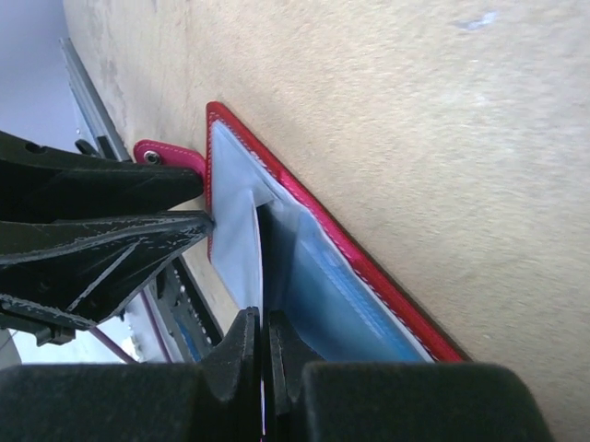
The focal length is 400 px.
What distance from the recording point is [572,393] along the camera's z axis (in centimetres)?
7.8

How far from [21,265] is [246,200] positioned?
10.4 centimetres

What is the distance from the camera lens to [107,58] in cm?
33.9

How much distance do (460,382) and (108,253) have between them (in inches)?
7.24

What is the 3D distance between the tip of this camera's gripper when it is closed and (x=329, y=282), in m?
0.029

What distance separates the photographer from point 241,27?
0.141 m

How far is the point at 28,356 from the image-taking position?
122.5cm

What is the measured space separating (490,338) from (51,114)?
69.7 centimetres

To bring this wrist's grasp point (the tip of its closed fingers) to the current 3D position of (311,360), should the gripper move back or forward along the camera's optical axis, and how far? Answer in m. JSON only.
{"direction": "back", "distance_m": 0.060}

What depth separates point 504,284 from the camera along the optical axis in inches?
3.31

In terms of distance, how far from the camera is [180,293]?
33.7 centimetres

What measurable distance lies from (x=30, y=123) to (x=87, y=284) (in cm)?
54.4

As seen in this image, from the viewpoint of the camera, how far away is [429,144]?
0.294ft

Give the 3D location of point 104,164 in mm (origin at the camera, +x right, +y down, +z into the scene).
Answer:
(-94, -28, 192)

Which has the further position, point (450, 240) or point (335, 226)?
point (335, 226)

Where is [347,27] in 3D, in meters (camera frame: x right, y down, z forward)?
(0.013, -0.048, 0.100)

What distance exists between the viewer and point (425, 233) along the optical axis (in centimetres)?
9.8

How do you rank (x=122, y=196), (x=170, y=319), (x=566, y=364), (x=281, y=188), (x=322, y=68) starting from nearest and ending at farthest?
(x=566, y=364)
(x=322, y=68)
(x=281, y=188)
(x=122, y=196)
(x=170, y=319)

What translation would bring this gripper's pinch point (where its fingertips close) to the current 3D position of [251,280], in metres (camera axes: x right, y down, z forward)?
(-0.009, -0.001, 0.035)

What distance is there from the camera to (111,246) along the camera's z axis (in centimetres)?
18.3

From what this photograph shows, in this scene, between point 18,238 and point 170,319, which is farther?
point 170,319

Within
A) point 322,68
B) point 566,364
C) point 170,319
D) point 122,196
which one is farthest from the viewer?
point 170,319

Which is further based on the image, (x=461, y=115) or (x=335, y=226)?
(x=335, y=226)

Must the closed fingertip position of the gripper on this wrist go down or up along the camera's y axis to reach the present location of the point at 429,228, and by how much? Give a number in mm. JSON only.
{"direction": "up", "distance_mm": 26}

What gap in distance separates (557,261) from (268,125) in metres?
0.099

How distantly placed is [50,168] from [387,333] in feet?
0.533

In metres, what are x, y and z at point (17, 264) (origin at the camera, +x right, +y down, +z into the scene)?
(-0.121, 0.019, 0.166)
